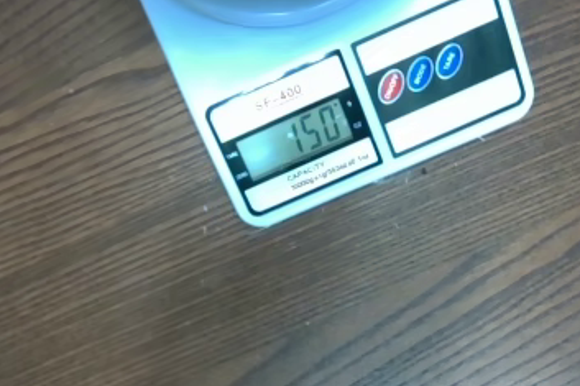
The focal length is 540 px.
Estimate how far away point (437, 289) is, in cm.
28.4
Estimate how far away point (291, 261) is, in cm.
28.1
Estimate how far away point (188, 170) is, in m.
0.27
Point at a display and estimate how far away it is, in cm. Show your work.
Location: (314, 130)
Opposite edges: (245, 162), (345, 117)
Span in pixels = √((345 - 245)² + (162 - 117)²) = 110 px
Actual span ≈ 5.2 cm
Distance = focal length × actual span / span in pixels = 540 × 5.2 / 110 = 25.5 cm
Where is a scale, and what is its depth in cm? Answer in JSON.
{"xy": [347, 58], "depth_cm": 24.4}
